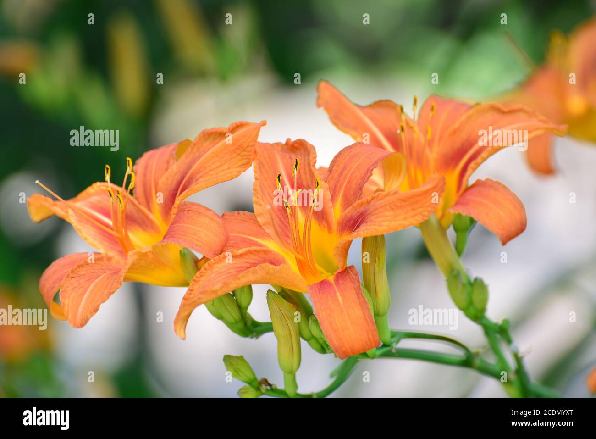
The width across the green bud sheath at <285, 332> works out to one centimetre.
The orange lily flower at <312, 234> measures eleven centimetres across.
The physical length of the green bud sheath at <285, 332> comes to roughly three centimetres.
